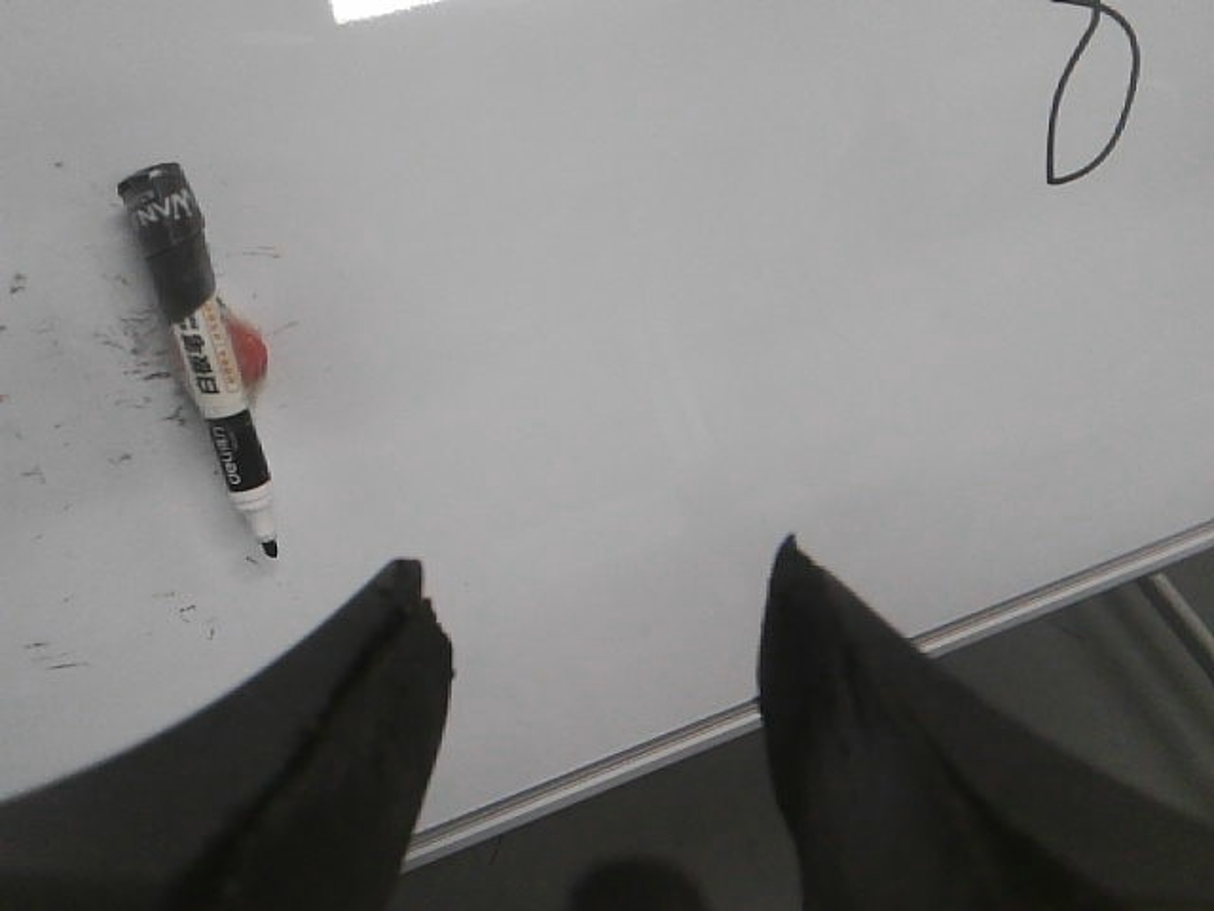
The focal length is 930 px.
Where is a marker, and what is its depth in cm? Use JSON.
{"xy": [158, 198], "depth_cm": 28.2}
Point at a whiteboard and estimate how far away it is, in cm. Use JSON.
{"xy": [630, 293], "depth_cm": 37.1}
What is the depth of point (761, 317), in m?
0.393
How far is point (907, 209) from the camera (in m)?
0.397
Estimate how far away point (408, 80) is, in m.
0.317
